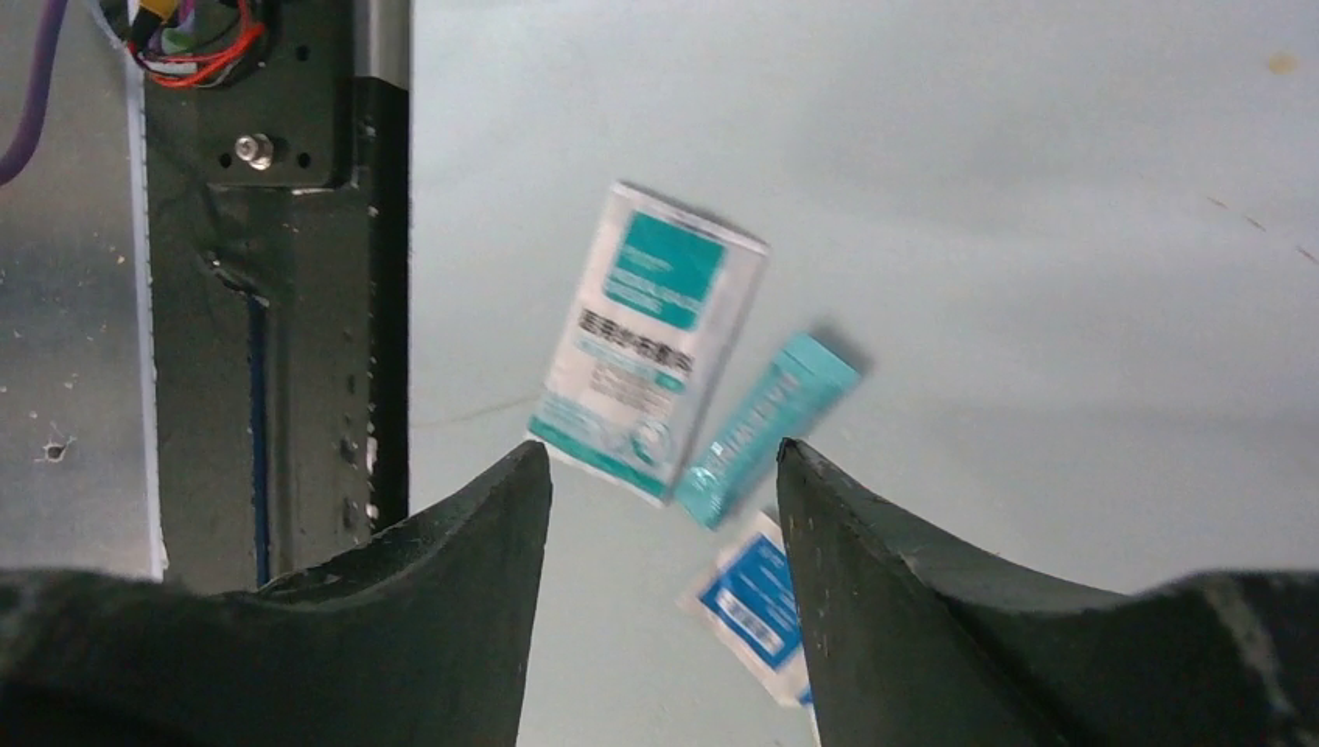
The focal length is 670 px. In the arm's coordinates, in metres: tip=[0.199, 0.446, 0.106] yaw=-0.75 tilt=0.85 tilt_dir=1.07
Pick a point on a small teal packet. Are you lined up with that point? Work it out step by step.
Small teal packet: pixel (808, 377)
Where the gripper would land, going straight down: (730, 408)
Gap right in the picture ≈ 0.027 m
Gap up in the picture ≈ 0.011 m
Picture right, in the arm's axes = (cos(yaw), sin(yaw)) = (cos(-0.75), sin(-0.75)) = (0.732, -0.682)
Picture up, in the arm's axes = (-sin(yaw), cos(yaw)) = (0.682, 0.732)
Move = gap right × picture right + gap up × picture up = 0.027 × (0.732, -0.682) + 0.011 × (0.682, 0.732) = (0.027, -0.010) m
Goal = tip + move = (0.199, 0.446) + (0.027, -0.010) = (0.226, 0.436) m
Distance to move = √(0.027² + (-0.010)²) = 0.029 m
Lined up (within 0.02 m)? 0.029 ≥ 0.02, so no
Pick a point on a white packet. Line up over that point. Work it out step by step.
White packet: pixel (671, 279)
Where the gripper would land, going straight down: (730, 408)
Gap right in the picture ≈ -0.020 m
Gap up in the picture ≈ 0.044 m
Picture right, in the arm's axes = (cos(yaw), sin(yaw)) = (cos(-0.75), sin(-0.75)) = (0.732, -0.682)
Picture up, in the arm's axes = (-sin(yaw), cos(yaw)) = (0.682, 0.732)
Move = gap right × picture right + gap up × picture up = -0.020 × (0.732, -0.682) + 0.044 × (0.682, 0.732) = (0.015, 0.046) m
Goal = tip + move = (0.199, 0.446) + (0.015, 0.046) = (0.214, 0.492) m
Distance to move = √(0.015² + 0.046²) = 0.048 m
Lined up to begin with (within 0.02 m)? 0.048 ≥ 0.02, so no
